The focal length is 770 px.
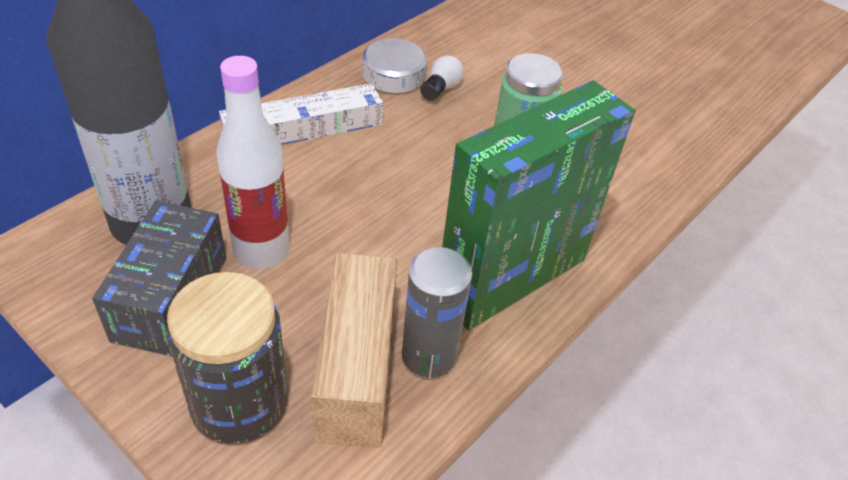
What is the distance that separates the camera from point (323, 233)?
84.6 cm

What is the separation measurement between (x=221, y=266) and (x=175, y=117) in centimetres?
66.3

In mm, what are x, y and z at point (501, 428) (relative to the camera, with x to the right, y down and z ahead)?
(150, 365, 1497)

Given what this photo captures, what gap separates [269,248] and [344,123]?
231mm

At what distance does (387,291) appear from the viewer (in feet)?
2.292

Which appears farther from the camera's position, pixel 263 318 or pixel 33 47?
pixel 33 47

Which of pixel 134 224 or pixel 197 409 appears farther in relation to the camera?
pixel 134 224

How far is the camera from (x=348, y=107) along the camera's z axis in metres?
0.938

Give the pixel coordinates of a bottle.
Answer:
(251, 171)

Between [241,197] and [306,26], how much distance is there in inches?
33.63

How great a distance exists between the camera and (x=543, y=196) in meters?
0.687

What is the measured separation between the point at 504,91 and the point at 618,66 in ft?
1.034

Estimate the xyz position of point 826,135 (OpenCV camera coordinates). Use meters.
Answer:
(1.143, -0.297, 2.196)

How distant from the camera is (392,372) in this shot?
28.84 inches

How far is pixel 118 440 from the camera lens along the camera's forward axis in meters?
0.669

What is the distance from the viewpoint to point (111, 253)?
806 mm

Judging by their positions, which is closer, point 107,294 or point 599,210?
point 107,294

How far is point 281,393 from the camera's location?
2.178 ft
